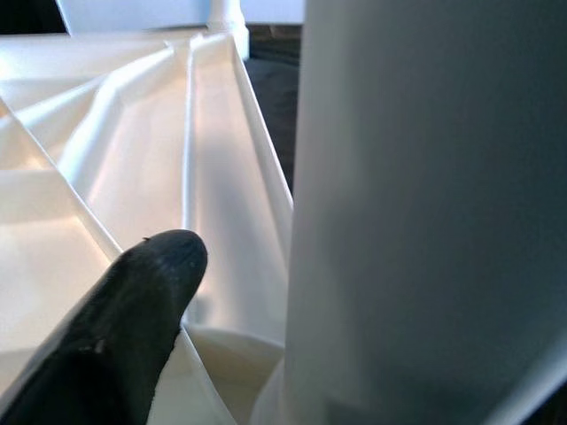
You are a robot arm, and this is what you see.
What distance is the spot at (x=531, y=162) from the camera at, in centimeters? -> 6.1 cm.
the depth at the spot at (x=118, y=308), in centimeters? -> 6.1 cm.
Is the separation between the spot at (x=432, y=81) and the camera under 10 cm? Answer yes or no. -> Yes.
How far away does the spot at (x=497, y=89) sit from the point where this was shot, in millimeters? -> 61 mm.
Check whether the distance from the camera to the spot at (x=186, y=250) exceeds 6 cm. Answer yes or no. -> Yes.
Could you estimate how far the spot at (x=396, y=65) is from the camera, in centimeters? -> 7.4 cm.
